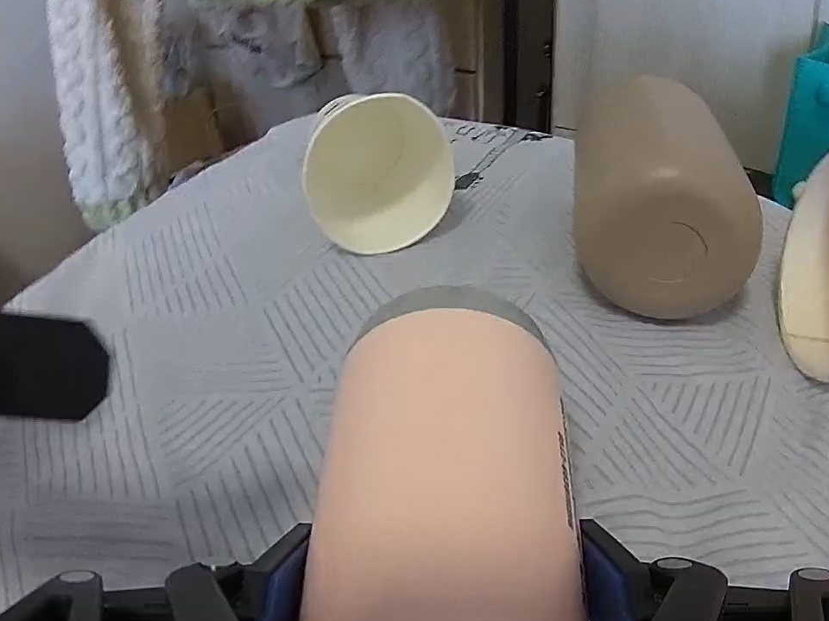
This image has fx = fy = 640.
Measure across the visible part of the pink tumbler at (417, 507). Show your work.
True size ≈ 4.9 cm
Endpoints: (316, 509), (573, 505)
Apparent size = √((573 - 316)² + (509 - 505)²) = 257 px
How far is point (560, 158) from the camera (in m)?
0.35
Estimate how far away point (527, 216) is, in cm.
30.5
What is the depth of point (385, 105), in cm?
25.2
